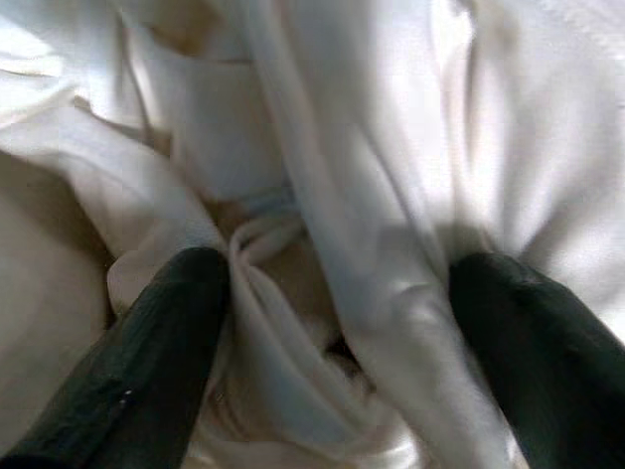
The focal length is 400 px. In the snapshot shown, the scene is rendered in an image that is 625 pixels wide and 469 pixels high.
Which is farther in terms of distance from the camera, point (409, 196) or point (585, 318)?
point (409, 196)

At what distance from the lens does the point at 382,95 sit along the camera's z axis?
0.277 ft

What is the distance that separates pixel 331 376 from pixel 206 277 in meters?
0.035

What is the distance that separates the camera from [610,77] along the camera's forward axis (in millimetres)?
78

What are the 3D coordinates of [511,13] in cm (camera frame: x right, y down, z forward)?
(4.1, -4.5, 8.1)

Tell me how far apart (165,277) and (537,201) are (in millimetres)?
86

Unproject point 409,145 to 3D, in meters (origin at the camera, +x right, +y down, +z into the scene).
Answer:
(0.021, -0.020, 0.088)

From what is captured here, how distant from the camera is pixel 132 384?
59 mm

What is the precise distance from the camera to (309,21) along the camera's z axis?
0.081 m

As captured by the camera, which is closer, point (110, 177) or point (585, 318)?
point (585, 318)

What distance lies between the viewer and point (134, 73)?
0.329 feet

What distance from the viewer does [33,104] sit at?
4.23 inches

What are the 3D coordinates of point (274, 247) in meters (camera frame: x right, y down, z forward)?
(-0.009, 0.003, 0.096)

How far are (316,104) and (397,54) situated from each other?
0.068ft

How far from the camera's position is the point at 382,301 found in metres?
0.085

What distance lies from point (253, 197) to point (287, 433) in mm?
58

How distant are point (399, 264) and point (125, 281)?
0.229ft

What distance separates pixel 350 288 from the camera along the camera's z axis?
8.7cm

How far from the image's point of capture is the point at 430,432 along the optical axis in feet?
0.292
